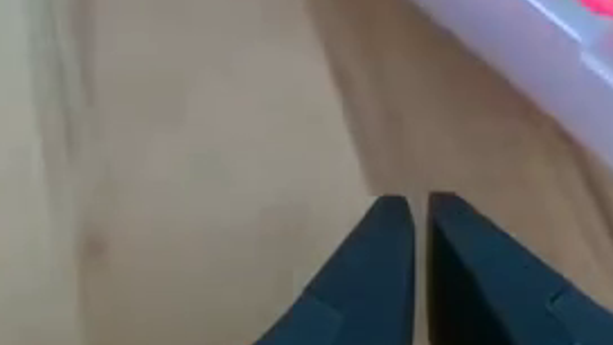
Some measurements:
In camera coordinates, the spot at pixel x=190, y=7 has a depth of 14.0 centimeters.
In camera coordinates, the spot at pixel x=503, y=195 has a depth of 13.3 centimeters.
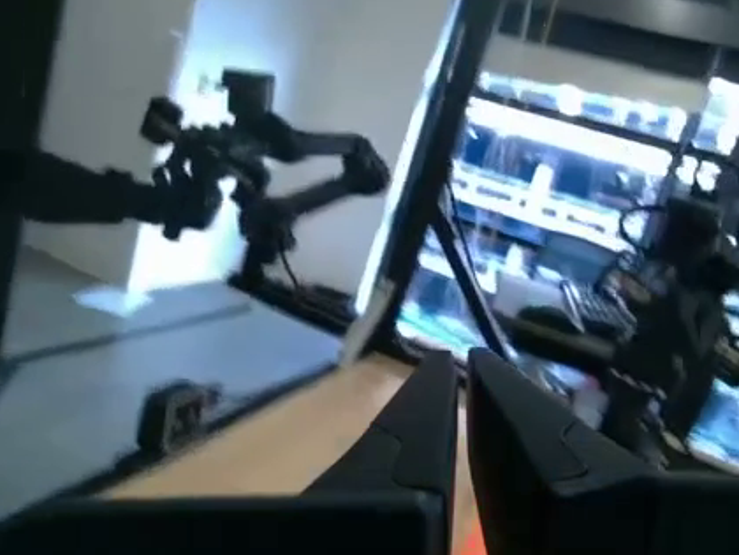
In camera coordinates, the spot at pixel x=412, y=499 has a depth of 3.5 centimeters.
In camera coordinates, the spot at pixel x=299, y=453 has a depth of 53.4 centimeters.
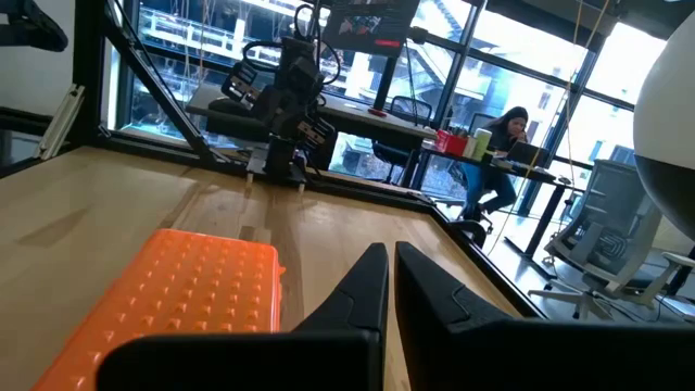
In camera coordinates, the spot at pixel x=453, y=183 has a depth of 378.4 centimeters.
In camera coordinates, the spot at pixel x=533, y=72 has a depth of 371.5 centimeters.
